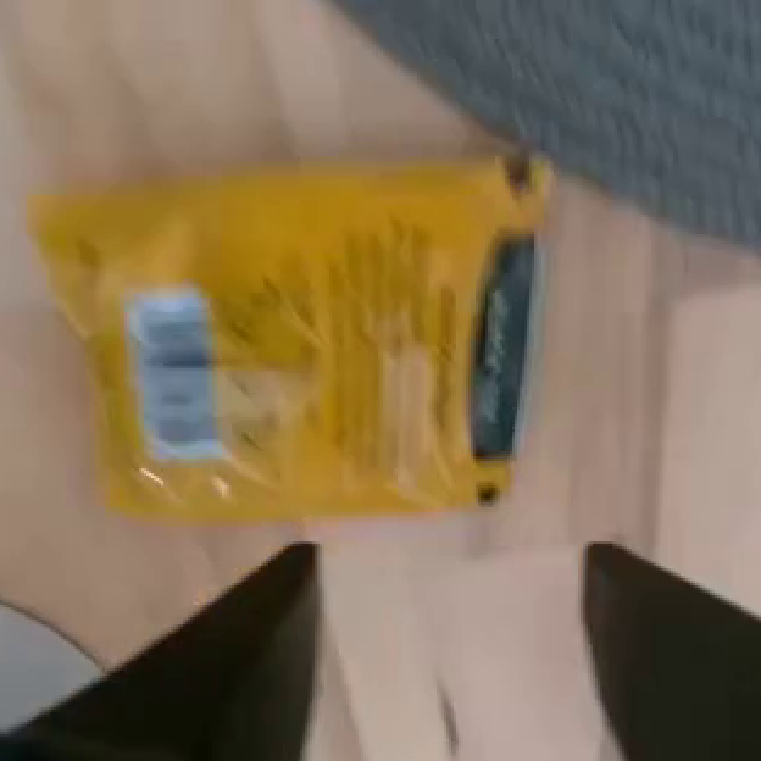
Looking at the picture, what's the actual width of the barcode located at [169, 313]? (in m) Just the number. 0.012
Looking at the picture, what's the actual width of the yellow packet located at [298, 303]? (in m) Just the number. 0.072
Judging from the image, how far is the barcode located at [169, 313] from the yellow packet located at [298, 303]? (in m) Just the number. 0.020
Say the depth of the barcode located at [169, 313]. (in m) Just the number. 0.120
